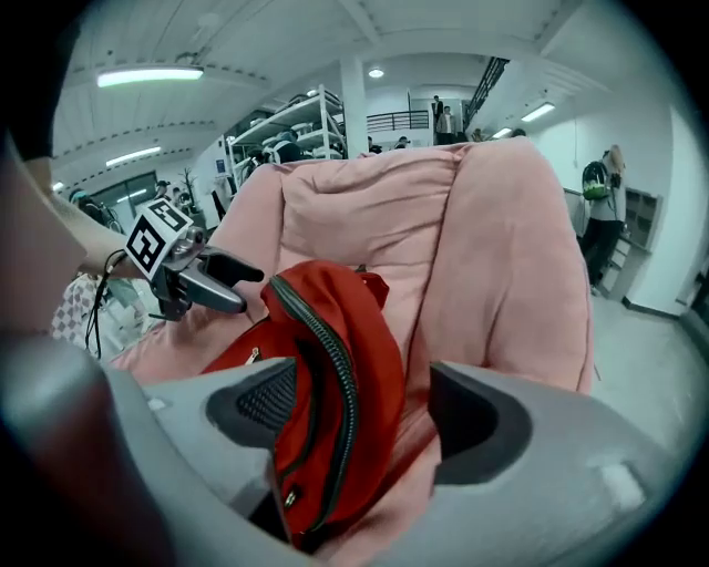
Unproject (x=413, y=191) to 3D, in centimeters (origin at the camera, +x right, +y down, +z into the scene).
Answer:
(8.4, -13.9, 23.3)

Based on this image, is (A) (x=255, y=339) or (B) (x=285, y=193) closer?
(A) (x=255, y=339)

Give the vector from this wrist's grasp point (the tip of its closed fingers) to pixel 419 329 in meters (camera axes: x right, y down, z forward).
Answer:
(0.089, 0.011, 0.111)

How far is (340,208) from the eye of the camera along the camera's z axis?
28.0 centimetres

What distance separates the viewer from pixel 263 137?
203.0 centimetres

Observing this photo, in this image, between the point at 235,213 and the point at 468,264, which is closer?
the point at 468,264

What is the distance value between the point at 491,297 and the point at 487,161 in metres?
0.195

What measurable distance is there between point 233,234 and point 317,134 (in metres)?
2.019

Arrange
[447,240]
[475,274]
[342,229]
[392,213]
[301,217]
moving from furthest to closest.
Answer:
[301,217], [342,229], [392,213], [447,240], [475,274]

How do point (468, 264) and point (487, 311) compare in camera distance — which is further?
point (468, 264)

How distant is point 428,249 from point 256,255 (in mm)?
360

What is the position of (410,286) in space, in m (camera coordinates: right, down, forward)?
(0.078, 0.006, 0.248)

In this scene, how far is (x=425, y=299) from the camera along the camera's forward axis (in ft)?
0.734

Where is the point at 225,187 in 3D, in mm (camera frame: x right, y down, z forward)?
(-4468, -3184, 4374)

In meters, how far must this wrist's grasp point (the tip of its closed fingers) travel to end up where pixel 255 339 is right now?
0.224

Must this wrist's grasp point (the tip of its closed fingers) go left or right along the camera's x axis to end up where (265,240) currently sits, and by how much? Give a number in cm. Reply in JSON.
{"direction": "left", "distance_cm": 21.2}

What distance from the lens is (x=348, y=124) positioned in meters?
1.745

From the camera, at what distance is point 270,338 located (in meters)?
0.240

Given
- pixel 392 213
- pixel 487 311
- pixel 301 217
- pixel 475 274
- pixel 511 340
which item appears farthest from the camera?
pixel 301 217

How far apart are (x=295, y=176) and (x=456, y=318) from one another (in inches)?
16.11

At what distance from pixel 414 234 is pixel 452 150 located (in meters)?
0.169

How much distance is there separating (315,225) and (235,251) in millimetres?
202

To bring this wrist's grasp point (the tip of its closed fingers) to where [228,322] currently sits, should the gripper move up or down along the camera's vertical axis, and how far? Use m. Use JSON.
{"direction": "down", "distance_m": 0.040}

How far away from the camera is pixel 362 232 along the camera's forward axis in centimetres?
27.3

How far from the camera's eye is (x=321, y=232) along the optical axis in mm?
311

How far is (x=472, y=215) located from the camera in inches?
7.07

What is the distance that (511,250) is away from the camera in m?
0.128
